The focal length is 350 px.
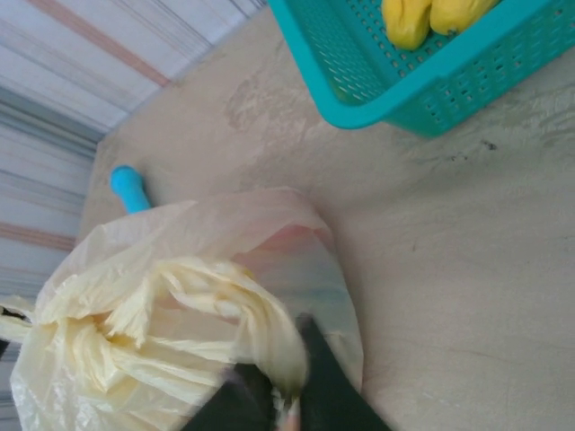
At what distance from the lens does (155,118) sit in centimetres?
64.0

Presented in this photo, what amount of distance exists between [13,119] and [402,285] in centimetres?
86.0

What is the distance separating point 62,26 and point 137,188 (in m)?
0.312

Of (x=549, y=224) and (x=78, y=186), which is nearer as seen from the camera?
(x=549, y=224)

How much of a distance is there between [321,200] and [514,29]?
20.1 centimetres

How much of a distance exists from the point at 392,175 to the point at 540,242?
0.114m

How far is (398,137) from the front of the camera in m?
0.298

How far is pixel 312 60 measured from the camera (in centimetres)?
23.5

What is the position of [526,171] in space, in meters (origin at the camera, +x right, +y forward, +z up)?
(0.157, 0.228, 0.027)

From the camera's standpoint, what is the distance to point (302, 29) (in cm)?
26.0

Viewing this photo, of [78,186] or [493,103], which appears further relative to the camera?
[78,186]

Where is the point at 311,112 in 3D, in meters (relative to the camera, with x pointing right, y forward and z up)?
(0.028, 0.377, 0.107)

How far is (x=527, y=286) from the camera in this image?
0.687 ft

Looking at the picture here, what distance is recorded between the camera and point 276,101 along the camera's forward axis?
422 millimetres

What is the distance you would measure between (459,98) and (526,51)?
0.043m

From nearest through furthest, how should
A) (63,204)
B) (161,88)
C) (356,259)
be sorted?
(356,259), (161,88), (63,204)

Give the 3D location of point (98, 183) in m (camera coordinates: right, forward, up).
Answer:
(-0.389, 0.732, 0.062)

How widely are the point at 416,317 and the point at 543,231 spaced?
0.313ft

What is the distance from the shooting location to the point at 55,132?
800mm

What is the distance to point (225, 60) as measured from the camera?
53.7 cm

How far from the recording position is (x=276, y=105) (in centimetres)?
41.9

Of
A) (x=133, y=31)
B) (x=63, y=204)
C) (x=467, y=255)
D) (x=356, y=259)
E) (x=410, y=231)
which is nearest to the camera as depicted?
(x=467, y=255)

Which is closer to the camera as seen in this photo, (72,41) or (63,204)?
(72,41)
